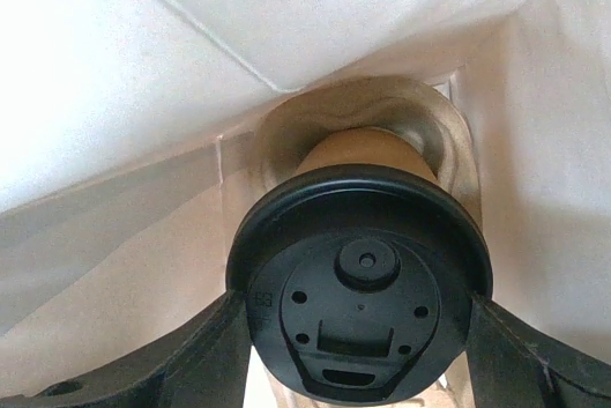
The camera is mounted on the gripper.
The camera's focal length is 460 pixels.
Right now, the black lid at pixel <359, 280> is 0.4 in from the gripper tips.
